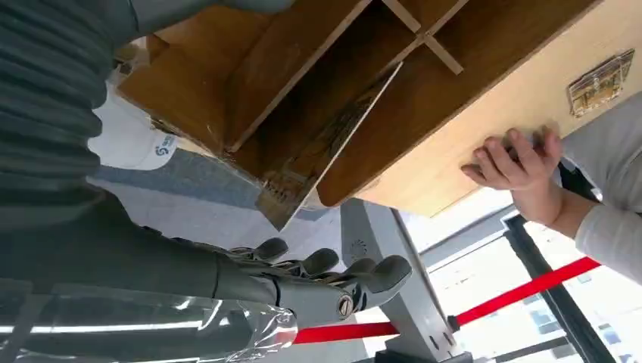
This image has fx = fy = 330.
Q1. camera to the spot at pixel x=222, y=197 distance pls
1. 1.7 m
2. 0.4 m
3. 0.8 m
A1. 1

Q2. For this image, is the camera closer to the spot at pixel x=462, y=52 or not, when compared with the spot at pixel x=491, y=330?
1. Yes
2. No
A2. 1

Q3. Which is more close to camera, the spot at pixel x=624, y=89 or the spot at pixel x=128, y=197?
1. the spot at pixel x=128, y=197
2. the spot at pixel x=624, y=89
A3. 2

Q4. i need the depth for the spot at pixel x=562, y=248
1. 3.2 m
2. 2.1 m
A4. 1

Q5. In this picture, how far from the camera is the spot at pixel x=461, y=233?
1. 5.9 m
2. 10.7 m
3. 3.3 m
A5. 3

